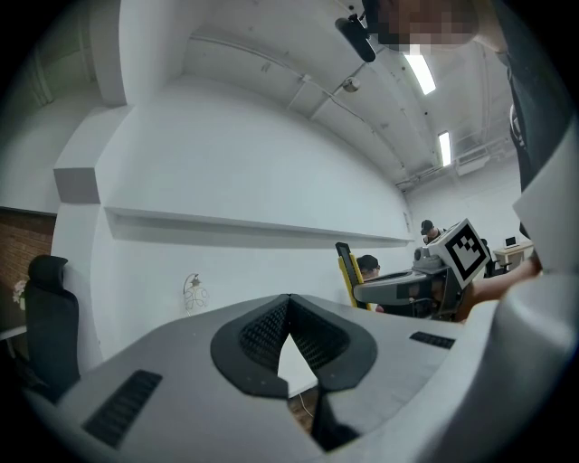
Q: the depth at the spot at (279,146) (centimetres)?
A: 108.5
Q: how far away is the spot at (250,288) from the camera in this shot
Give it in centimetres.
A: 86.0
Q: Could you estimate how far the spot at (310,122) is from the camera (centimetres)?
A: 150.8
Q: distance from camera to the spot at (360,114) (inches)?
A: 60.8
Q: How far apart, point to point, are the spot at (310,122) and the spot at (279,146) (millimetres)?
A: 890
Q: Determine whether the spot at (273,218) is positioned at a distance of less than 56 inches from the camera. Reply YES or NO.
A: YES
